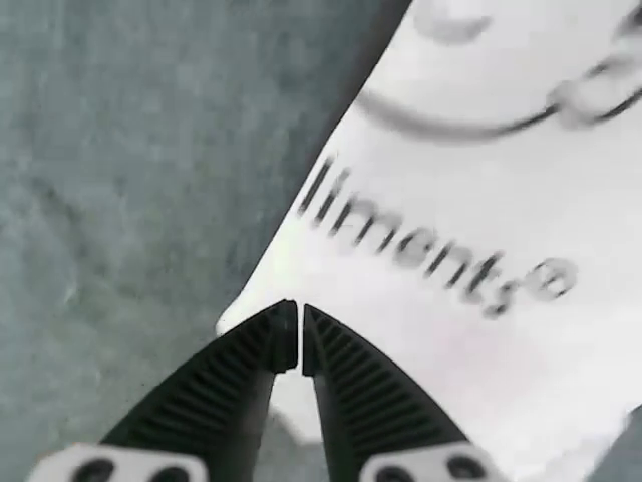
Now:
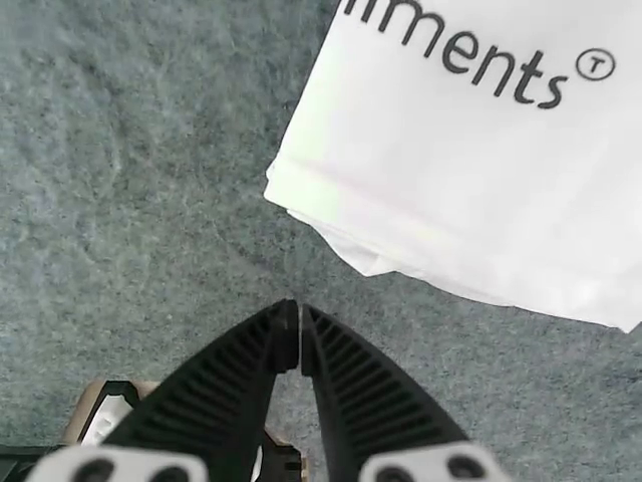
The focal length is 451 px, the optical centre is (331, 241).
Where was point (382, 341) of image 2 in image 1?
hidden
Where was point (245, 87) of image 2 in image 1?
[208, 223]
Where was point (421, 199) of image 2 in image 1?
hidden
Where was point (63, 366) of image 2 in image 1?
[13, 457]
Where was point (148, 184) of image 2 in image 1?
[106, 302]
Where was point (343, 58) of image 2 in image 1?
[297, 249]
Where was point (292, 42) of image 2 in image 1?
[258, 187]
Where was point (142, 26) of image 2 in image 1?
[107, 161]
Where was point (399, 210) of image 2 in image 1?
hidden
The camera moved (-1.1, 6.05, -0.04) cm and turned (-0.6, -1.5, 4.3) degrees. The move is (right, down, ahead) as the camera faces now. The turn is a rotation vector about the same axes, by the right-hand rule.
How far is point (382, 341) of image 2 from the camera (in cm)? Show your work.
In image 1: hidden, so can't triangulate
Depth by eye ≈ 25.1 cm
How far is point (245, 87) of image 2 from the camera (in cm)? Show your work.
In image 1: (208, 223)
Lens distortion: small
Corrected for the turn = (208, 223) rotated by (0.6, 1.5, -4.3) degrees = (219, 227)
Shift in y = 227 - 87 = 140 px
Pixels from centre = 227 - 241 = -14 px
Depth = (focal length * move down - pixels from centre * move ahead) / shift = (451 * 6.05 - (-14) * (-0.04)) / 140 = (2728.55 - 0.56) / 140 = 2727.99 / 140 = 19.5 cm
